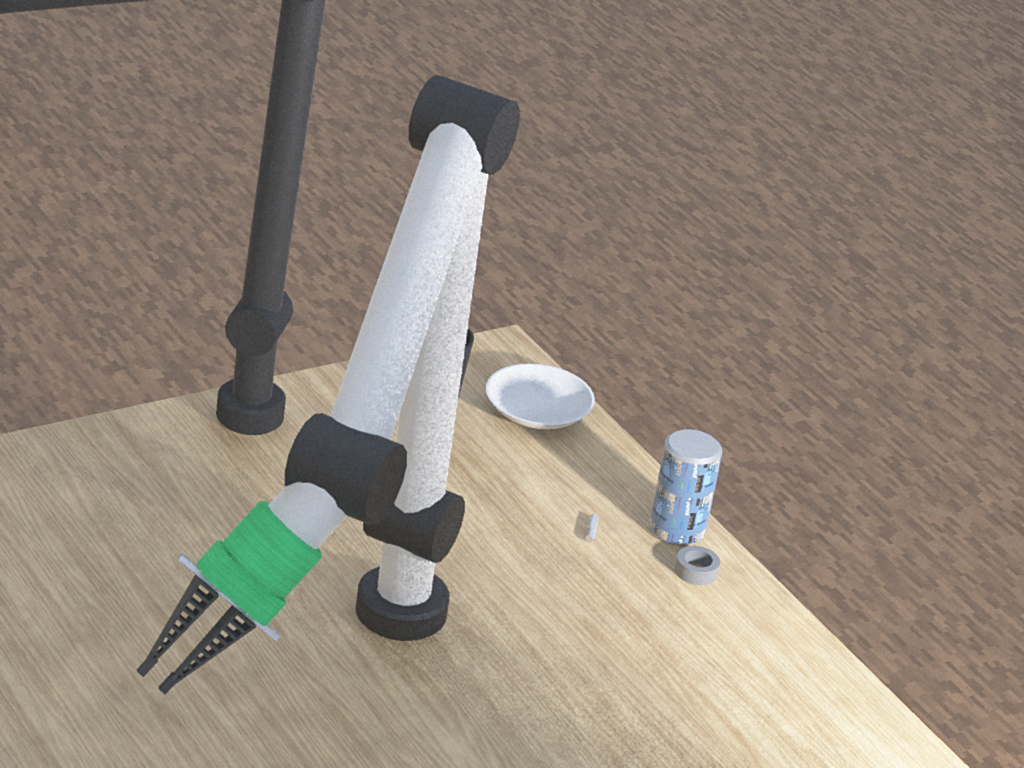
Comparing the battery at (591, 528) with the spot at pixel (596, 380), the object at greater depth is the spot at pixel (596, 380).
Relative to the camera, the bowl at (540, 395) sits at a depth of 346 cm.
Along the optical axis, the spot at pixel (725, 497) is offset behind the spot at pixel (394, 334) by 237 cm.
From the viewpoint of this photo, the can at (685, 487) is 319 cm away.
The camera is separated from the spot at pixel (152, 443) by 327 cm.
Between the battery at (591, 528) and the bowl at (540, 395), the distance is 28 cm.
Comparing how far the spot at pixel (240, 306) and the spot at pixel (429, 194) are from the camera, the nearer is the spot at pixel (429, 194).
